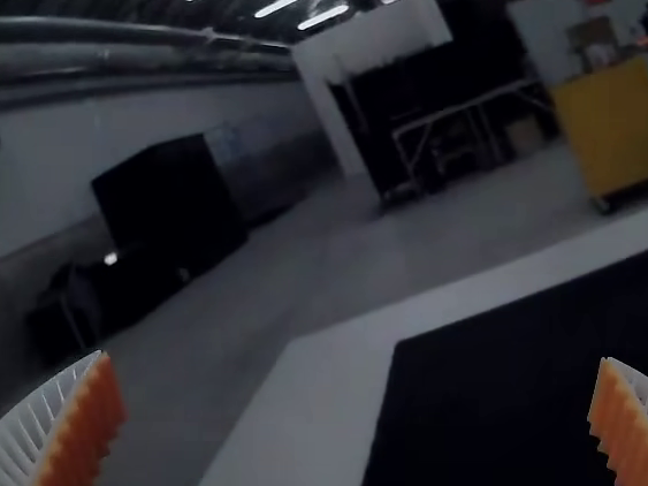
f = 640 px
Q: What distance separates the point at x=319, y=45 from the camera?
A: About 750 cm.
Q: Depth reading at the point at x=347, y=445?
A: About 69 cm from the camera.
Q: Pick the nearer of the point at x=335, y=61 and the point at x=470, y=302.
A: Pretty sure it's the point at x=470, y=302.
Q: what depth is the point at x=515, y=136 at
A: The point at x=515, y=136 sits about 661 cm away.
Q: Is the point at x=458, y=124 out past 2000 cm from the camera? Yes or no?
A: No.
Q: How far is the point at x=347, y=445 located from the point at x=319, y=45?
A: Roughly 731 cm in a straight line.
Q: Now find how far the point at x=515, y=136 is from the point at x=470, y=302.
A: About 606 cm apart.
